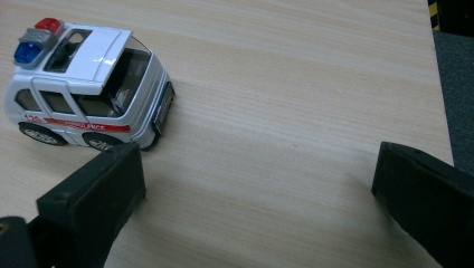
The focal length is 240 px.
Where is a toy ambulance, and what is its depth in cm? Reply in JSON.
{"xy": [88, 88], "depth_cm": 7.5}
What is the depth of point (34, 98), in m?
0.08
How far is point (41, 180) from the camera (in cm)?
10.0
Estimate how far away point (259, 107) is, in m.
0.12
